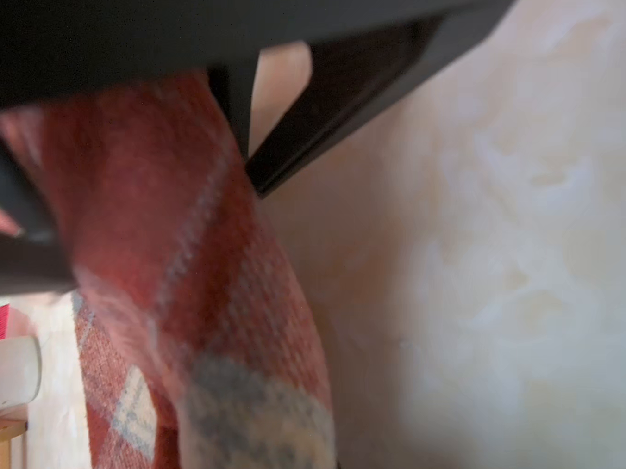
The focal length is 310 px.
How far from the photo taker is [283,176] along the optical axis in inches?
3.39

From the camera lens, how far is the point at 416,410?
0.303 feet

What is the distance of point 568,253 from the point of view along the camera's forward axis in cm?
7.7

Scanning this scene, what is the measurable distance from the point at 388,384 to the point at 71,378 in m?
0.271

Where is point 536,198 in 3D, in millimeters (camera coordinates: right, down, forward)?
(50, -8, 80)

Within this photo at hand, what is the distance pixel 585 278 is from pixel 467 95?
4.7cm

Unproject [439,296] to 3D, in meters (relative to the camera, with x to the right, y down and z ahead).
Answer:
(0.033, 0.016, 0.090)

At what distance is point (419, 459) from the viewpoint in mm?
92

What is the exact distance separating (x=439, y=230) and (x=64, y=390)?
0.316m

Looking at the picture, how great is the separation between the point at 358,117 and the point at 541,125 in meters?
0.042

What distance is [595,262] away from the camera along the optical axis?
0.246ft

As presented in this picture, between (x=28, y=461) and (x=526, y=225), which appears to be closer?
(x=526, y=225)

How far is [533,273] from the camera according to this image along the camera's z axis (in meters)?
0.080

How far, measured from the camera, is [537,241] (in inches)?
3.15

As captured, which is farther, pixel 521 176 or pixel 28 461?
pixel 28 461

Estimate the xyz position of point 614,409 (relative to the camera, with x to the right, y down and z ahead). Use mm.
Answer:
(58, 33, 73)

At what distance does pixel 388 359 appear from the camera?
97mm

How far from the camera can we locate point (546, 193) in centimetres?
8.0

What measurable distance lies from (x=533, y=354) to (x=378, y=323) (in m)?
0.035

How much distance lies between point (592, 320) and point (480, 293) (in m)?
0.019

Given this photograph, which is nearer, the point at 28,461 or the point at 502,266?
the point at 502,266
